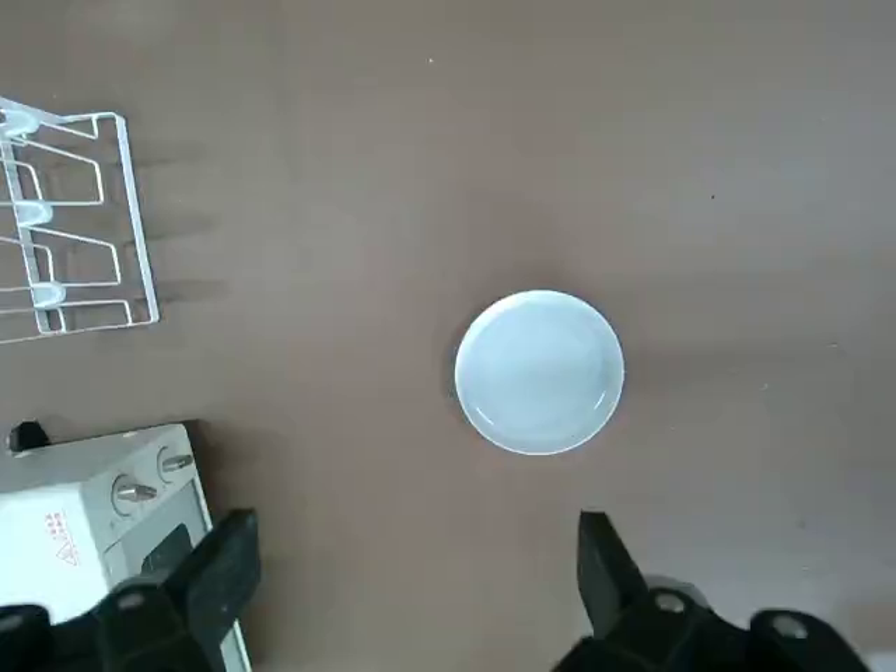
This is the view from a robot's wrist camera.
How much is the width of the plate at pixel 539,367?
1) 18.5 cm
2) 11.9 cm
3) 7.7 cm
1
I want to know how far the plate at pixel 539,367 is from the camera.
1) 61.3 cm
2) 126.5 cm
1
